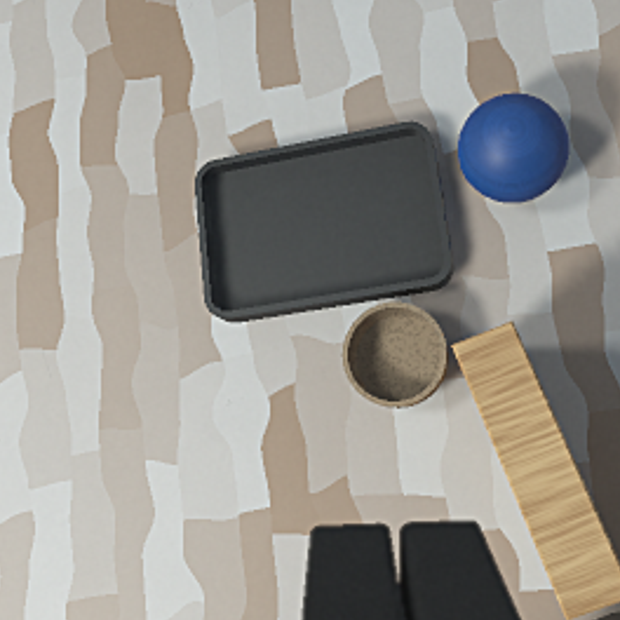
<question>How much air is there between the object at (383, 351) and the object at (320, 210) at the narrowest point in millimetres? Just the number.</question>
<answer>6</answer>
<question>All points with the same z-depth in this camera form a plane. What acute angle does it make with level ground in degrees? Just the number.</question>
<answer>17</answer>
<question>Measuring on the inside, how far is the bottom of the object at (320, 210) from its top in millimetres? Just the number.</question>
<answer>9</answer>
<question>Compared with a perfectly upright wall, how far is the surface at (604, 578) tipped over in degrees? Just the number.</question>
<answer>90</answer>
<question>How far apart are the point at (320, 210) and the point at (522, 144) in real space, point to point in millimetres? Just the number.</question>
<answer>94</answer>
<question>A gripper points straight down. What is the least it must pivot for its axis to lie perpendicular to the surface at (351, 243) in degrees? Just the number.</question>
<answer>0</answer>
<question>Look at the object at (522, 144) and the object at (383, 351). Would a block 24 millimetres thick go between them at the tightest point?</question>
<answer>yes</answer>
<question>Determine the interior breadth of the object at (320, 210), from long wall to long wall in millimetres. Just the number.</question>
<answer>65</answer>
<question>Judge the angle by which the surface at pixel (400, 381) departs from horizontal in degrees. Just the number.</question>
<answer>0</answer>
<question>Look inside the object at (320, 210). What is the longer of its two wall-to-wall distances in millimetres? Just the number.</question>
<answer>98</answer>
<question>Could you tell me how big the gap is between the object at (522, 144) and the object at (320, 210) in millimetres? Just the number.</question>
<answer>11</answer>
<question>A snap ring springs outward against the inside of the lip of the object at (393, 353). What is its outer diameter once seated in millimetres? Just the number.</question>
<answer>36</answer>
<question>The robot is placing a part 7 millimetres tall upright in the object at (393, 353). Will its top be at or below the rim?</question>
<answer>yes</answer>
